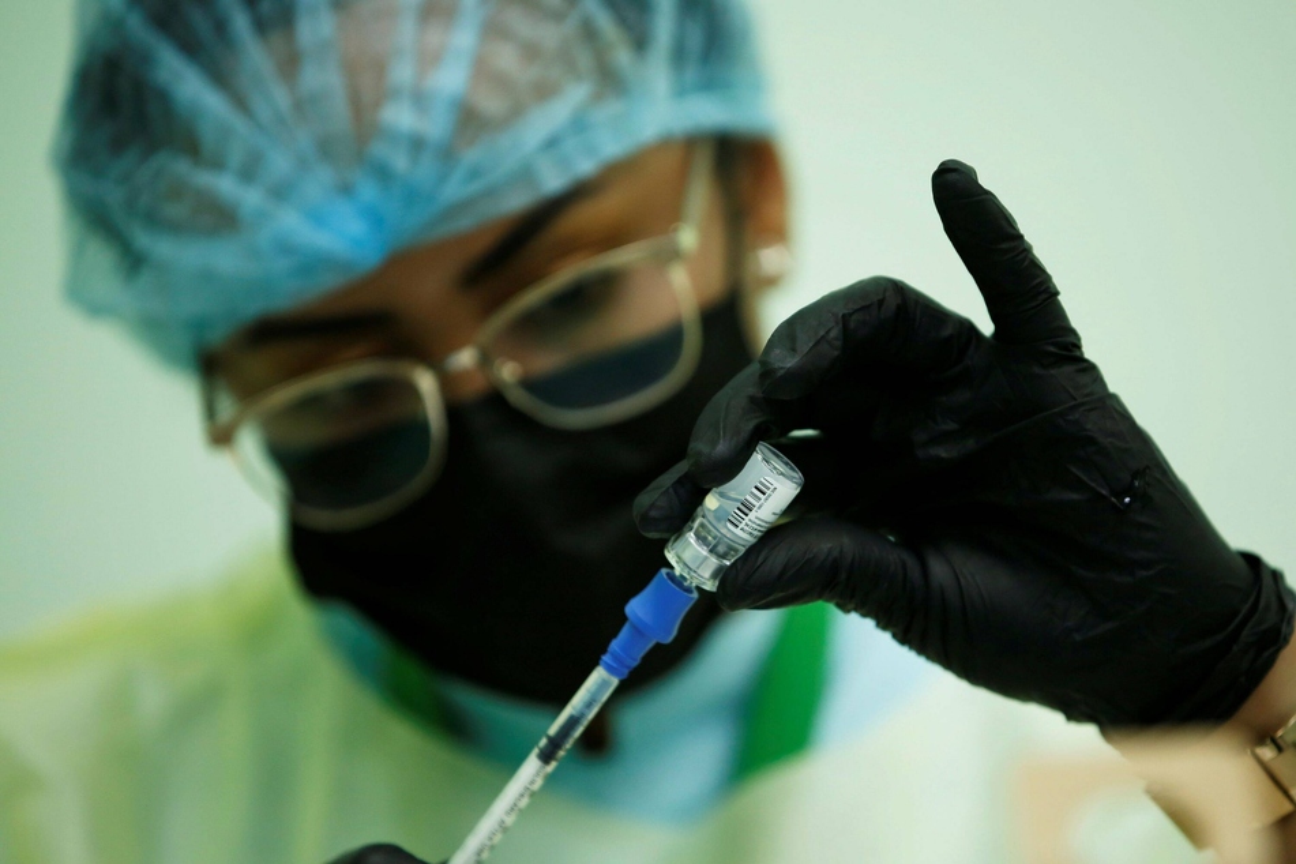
- the eyeglass lens @ (x=594, y=338) longest dimension (m): 0.051
- the eyeglass frame max extent (m): 0.135
- Distance (the black face mask @ (x=525, y=541), the eyeglasses @ (x=521, y=350)) (m): 0.050
